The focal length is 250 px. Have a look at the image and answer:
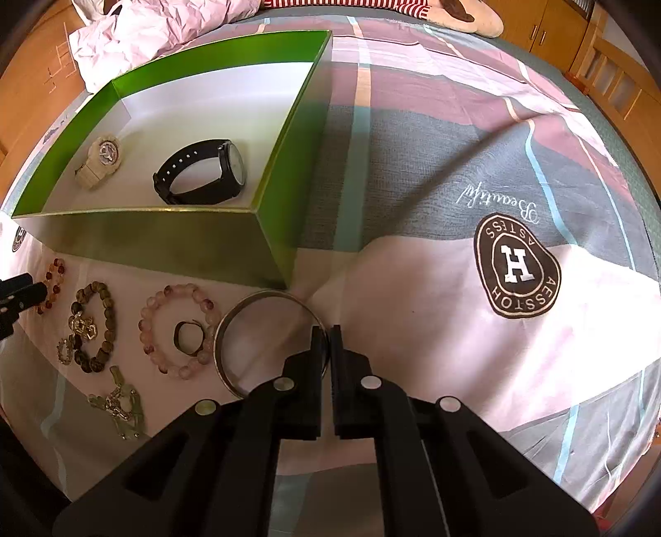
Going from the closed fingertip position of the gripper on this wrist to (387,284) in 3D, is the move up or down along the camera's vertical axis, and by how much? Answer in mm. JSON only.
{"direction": "up", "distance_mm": 28}

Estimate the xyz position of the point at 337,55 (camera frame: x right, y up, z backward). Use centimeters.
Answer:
(1.6, 29.7, -26.2)

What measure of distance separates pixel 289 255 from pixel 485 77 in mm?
446

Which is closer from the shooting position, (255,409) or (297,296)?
(255,409)

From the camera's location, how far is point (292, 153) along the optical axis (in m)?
0.098

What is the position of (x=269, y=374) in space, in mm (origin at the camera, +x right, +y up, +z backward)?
(-29, -53, -120)

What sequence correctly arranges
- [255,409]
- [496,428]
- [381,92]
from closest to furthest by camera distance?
[255,409] < [496,428] < [381,92]

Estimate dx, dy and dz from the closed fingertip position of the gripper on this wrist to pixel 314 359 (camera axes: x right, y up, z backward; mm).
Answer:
(-6, 2, 37)

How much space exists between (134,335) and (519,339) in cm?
24.0

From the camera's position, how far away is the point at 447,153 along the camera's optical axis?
0.180 metres

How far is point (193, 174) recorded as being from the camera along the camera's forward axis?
171 mm

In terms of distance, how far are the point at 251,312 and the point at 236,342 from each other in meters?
0.018

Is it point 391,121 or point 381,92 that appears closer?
point 391,121

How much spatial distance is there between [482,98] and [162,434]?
16.06 inches

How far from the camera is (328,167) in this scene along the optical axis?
17.0 cm

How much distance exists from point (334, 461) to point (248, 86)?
0.310m

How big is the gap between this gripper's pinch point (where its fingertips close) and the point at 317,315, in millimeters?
14

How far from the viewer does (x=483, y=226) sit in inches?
6.00

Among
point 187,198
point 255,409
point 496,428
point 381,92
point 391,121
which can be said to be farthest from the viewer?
point 381,92

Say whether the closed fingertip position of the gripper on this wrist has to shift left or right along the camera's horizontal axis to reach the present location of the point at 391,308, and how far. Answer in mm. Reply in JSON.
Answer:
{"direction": "right", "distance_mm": 33}

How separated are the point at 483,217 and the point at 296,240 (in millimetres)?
132

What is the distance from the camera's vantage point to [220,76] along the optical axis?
0.186 meters

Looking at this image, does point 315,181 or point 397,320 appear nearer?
point 397,320

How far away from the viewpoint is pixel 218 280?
0.135 m

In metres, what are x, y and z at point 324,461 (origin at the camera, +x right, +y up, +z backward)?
(-0.001, -0.096, -0.101)

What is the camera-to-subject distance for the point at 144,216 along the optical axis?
7.5 cm

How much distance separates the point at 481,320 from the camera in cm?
12.7
